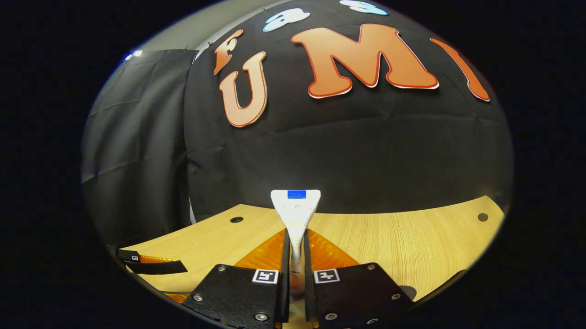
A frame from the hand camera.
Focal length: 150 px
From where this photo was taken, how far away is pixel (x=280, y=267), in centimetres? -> That's 7.8 cm.
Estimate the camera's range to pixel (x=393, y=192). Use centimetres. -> I'd estimate 31.5 cm.
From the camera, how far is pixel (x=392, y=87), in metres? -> Somewhere near 0.228 m.
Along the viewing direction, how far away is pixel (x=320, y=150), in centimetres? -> Around 38.3 cm.
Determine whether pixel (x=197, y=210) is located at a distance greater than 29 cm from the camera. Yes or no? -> Yes.
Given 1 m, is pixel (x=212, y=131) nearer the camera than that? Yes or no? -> Yes.
